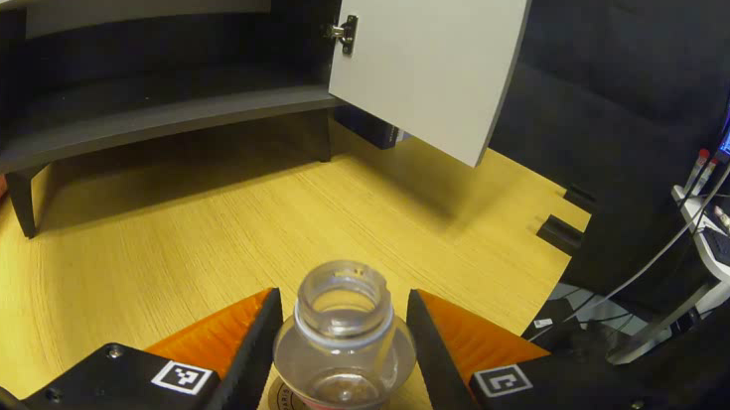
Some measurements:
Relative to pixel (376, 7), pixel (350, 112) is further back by 0.261 m.
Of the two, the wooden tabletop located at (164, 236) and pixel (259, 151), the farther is pixel (259, 151).
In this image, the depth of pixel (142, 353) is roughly 0.069 m.
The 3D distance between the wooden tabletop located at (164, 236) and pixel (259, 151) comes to 0.221 m.
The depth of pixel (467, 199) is 0.451 m.
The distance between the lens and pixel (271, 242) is 0.318 m.
